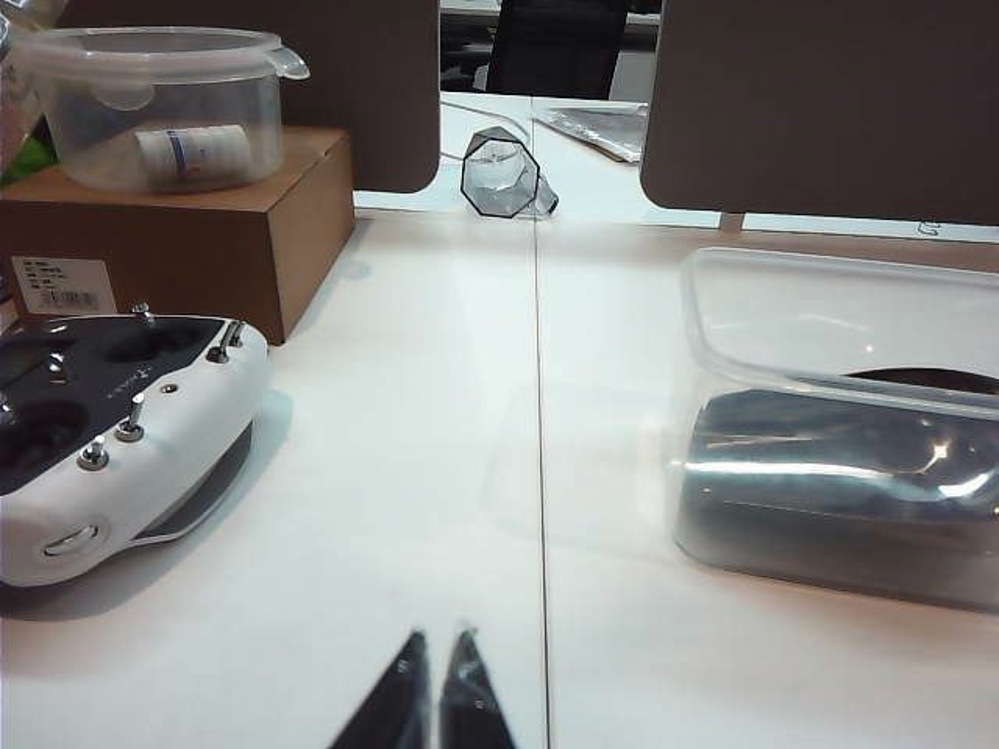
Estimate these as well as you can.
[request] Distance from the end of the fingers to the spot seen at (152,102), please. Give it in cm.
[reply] 41.3
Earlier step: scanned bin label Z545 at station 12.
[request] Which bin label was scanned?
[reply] The scanned bin label was Z545.
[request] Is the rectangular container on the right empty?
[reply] No, something dark is inside
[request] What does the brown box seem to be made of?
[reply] Cardboard
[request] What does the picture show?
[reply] A gripper's tips point over a white desk with a white and black remote controller, a brown box with a clear round tub on top, a clear rectangular container and a clear faceted object near two dark panels.
